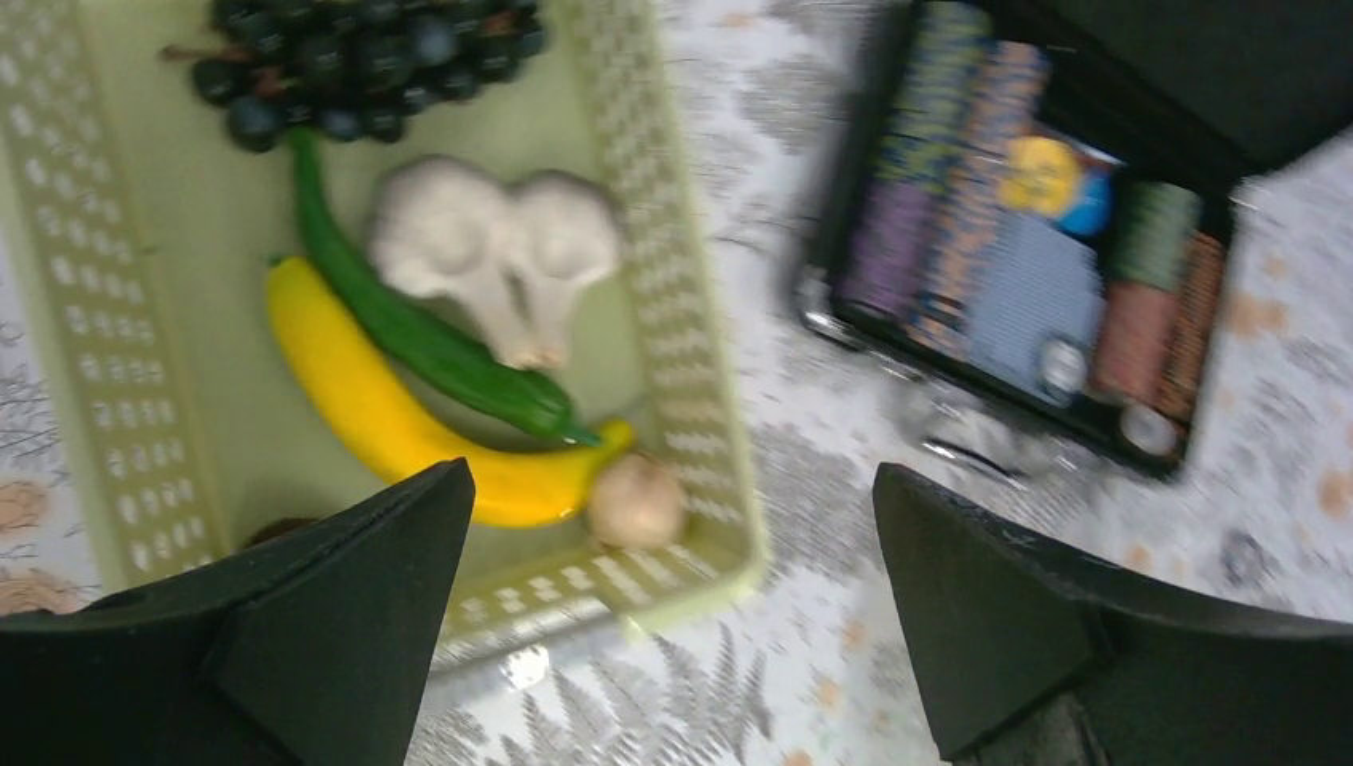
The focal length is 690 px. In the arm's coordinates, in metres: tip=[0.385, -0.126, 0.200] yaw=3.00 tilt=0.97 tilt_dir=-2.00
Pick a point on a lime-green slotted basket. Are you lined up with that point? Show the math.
Lime-green slotted basket: pixel (142, 211)
Where the gripper would land if lowered vertically: (529, 446)
Gap right in the picture ≈ -0.150 m
Gap up in the picture ≈ 0.094 m
Picture right, in the arm's axes = (cos(yaw), sin(yaw)) = (cos(3.00), sin(3.00)) = (-0.990, 0.141)
Picture up, in the arm's axes = (-sin(yaw), cos(yaw)) = (-0.141, -0.990)
Move = gap right * picture right + gap up * picture up = -0.150 * (-0.990, 0.141) + 0.094 * (-0.141, -0.990) = (0.135, -0.114) m
Goal = tip + move = (0.385, -0.126) + (0.135, -0.114) = (0.520, -0.240) m
Distance to move = sqrt(0.135^2 + (-0.114)^2) = 0.177 m
Lined up (within 0.02 m)? 0.177 >= 0.02, so no
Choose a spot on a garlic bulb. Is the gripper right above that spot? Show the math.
Garlic bulb: pixel (635, 506)
Where the gripper would land if lowered vertically: (529, 446)
Gap right in the picture ≈ 0.041 m
Gap up in the picture ≈ -0.025 m
Picture right, in the arm's axes = (cos(yaw), sin(yaw)) = (cos(3.00), sin(3.00)) = (-0.990, 0.141)
Picture up, in the arm's axes = (-sin(yaw), cos(yaw)) = (-0.141, -0.990)
Move = gap right * picture right + gap up * picture up = 0.041 * (-0.990, 0.141) + (-0.025) * (-0.141, -0.990) = (-0.037, 0.031) m
Goal = tip + move = (0.385, -0.126) + (-0.037, 0.031) = (0.348, -0.095) m
Distance to move = sqrt((-0.037)^2 + 0.031^2) = 0.048 m
Lined up (within 0.02 m)? 0.048 >= 0.02, so no
